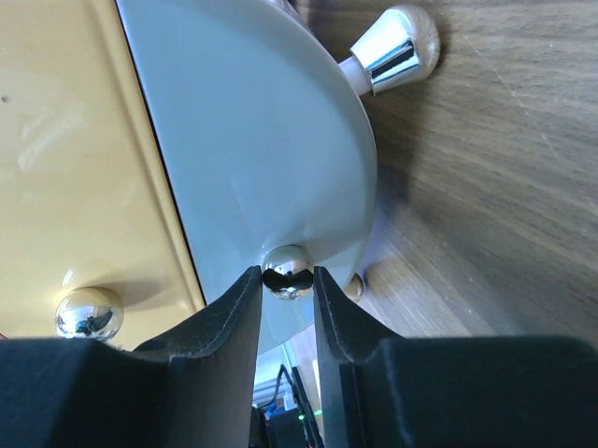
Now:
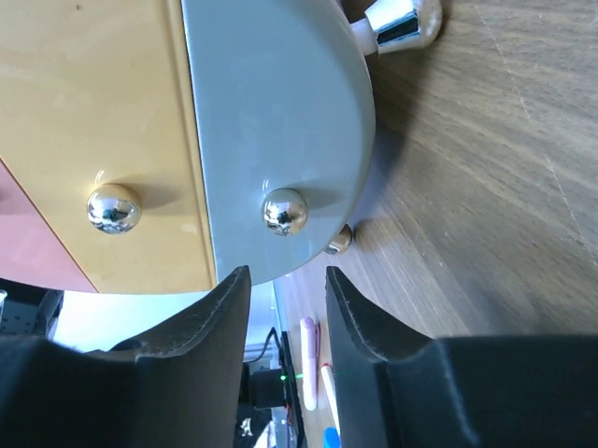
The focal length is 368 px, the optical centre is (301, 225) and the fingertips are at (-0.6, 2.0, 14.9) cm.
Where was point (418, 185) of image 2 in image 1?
[426, 225]
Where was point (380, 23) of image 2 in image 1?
[372, 59]
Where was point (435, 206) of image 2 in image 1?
[452, 249]
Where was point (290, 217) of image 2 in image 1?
[296, 278]
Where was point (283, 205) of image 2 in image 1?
[287, 265]
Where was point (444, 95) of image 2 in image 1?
[442, 131]
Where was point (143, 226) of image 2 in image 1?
[128, 326]
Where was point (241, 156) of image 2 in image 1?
[232, 220]
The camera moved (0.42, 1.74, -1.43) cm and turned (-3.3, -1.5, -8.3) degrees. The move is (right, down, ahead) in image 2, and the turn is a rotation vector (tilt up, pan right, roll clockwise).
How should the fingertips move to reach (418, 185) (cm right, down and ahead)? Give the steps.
Match in image 1: (426, 225)
Lens distortion: small
With the camera's turn undone = (426, 225) rotated by (3.3, 1.5, 8.3) degrees = (437, 223)
Parallax in y = 223 - 185 = 38 px
Pixels from centre = 223 - 225 = -2 px
Depth = (focal length * move down - pixels from centre * move ahead) / parallax = (368 * 1.74 - (-2) * (-1.43)) / 38 = (640.32 - 2.86) / 38 = 637.46 / 38 = 16.8 cm
Right of the camera = (x - centre x) * depth / focal length = (418 - 301) * 16.8 / 368 = 5.3 cm
Down from the camera = (y - centre y) * depth / focal length = (185 - 225) * 16.8 / 368 = -1.8 cm
From the fingertips = (right, down, depth) - fingertips = (5.3, -1.8, 16.8) - (-0.6, 2.0, 14.9) = (5.9, -3.8, 1.9) cm
Between the fingers? no
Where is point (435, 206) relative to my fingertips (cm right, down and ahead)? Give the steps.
Match in image 1: (452, 249)
Lens distortion: small
With the camera's turn undone = (452, 249) rotated by (3.3, 1.5, 8.3) degrees = (459, 250)
Parallax in y = 250 - 206 = 44 px
Pixels from centre = 250 - 225 = 25 px
Depth = (focal length * move down - pixels from centre * move ahead) / parallax = (368 * 1.74 - 25 * (-1.43)) / 44 = (640.32 - (-35.75)) / 44 = 676.07 / 44 = 15.4 cm
Right of the camera = (x - centre x) * depth / focal length = (435 - 301) * 15.4 / 368 = 5.6 cm
Down from the camera = (y - centre y) * depth / focal length = (206 - 225) * 15.4 / 368 = -0.8 cm
From the fingertips = (right, down, depth) - fingertips = (5.6, -0.8, 15.4) - (-0.6, 2.0, 14.9) = (6.2, -2.8, 0.5) cm
Between the fingers? no
